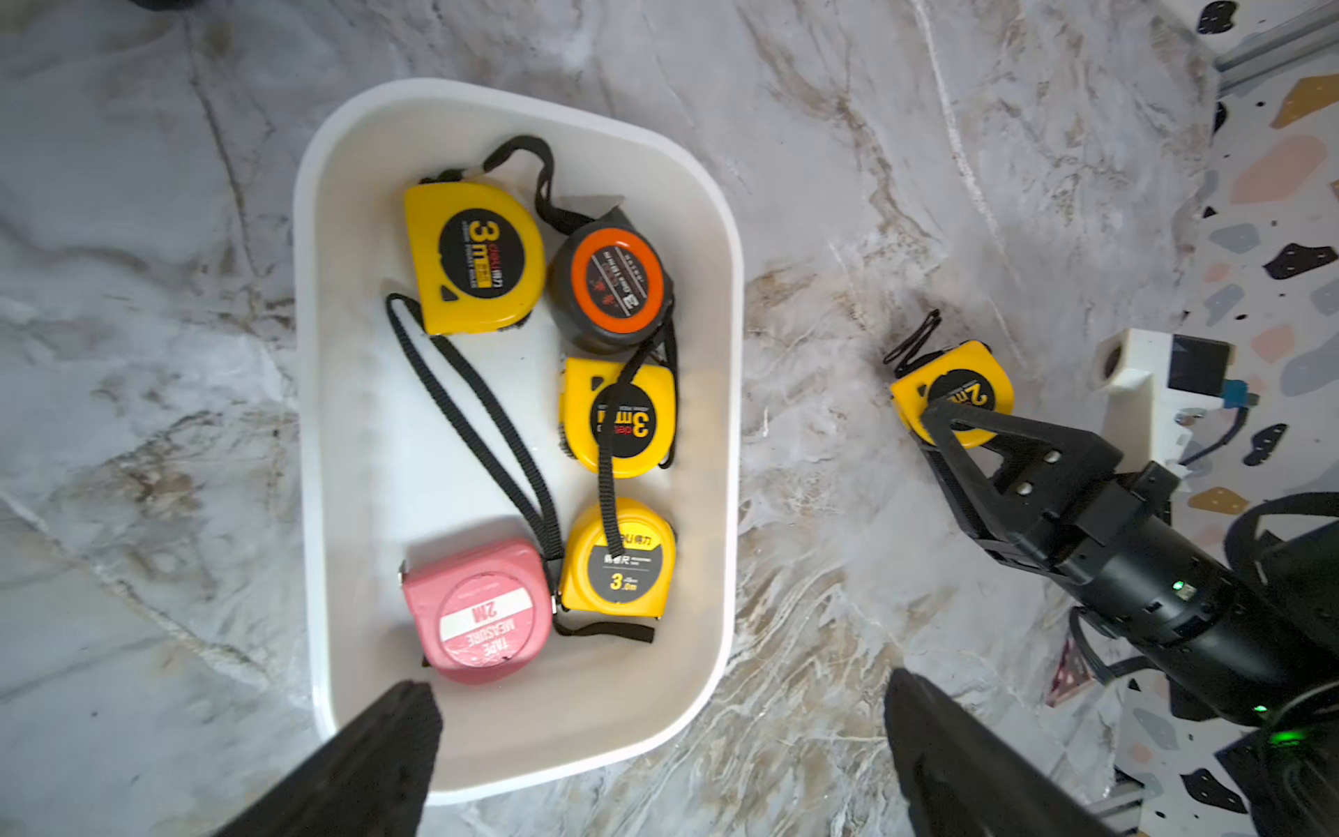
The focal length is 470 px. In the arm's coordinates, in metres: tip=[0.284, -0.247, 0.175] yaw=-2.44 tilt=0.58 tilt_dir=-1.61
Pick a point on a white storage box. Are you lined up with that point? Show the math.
White storage box: at (727, 363)
Where the gripper would land: (537, 526)
Offset right in the image ≈ 0.076 m
Offset up in the image ≈ 0.075 m
Image right, in the arm's axes = (cos(yaw), sin(yaw)) = (cos(-2.44), sin(-2.44)) = (-0.764, -0.645)
Image up, in the arm's axes = (-sin(yaw), cos(yaw)) = (0.645, -0.764)
Move = offset right × image right + offset up × image up = 0.076 × (-0.764, -0.645) + 0.075 × (0.645, -0.764) = (-0.010, -0.106) m
Goal = tip + move = (0.284, -0.247) + (-0.010, -0.106) = (0.274, -0.353) m
Length of the move = √((-0.010)² + (-0.106)²) = 0.106 m
Lined up (within 0.02 m)? 0.106 ≥ 0.02, so no
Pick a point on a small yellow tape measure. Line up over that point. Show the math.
Small yellow tape measure: at (956, 381)
Where the gripper would land: (537, 526)
Offset right in the image ≈ 0.247 m
Offset up in the image ≈ 0.072 m
Image right, in the arm's axes = (cos(yaw), sin(yaw)) = (cos(-2.44), sin(-2.44)) = (-0.764, -0.645)
Image up, in the arm's axes = (-sin(yaw), cos(yaw)) = (0.645, -0.764)
Move = offset right × image right + offset up × image up = 0.247 × (-0.764, -0.645) + 0.072 × (0.645, -0.764) = (-0.142, -0.214) m
Goal = tip + move = (0.284, -0.247) + (-0.142, -0.214) = (0.142, -0.461) m
Length of the move = √((-0.142)² + (-0.214)²) = 0.257 m
Lined up to begin with (within 0.02 m)? 0.257 ≥ 0.02, so no
